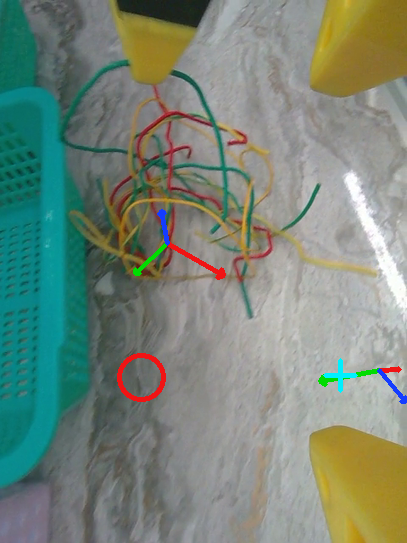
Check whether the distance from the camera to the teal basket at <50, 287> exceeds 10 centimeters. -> Yes
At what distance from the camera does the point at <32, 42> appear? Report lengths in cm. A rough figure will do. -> From where the picture was taken, the point at <32, 42> is about 40 centimeters away.
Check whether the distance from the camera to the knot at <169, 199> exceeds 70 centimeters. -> No
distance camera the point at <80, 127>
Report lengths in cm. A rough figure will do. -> The point at <80, 127> lies at roughly 37 centimeters from the camera.
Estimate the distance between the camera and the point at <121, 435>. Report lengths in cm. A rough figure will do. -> In this image, the depth of the point at <121, 435> is roughly 26 centimeters.
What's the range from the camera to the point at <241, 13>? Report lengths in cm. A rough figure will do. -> The point at <241, 13> appears at a camera distance of 38 centimeters.
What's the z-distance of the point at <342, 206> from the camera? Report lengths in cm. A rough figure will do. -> The camera's distance to the point at <342, 206> comes out to 28 centimeters.
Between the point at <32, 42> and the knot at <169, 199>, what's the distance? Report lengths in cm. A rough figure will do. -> A string stretched from the point at <32, 42> to the knot at <169, 199> would measure 30 centimeters.
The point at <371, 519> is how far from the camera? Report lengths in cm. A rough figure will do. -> The point at <371, 519> is at a depth of 6 centimeters.
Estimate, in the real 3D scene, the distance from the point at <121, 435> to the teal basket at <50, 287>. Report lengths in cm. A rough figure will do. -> distance from the point at <121, 435> to the teal basket at <50, 287> is roughly 14 centimeters
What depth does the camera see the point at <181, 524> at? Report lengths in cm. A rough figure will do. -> In this image, the depth of the point at <181, 524> is roughly 23 centimeters.
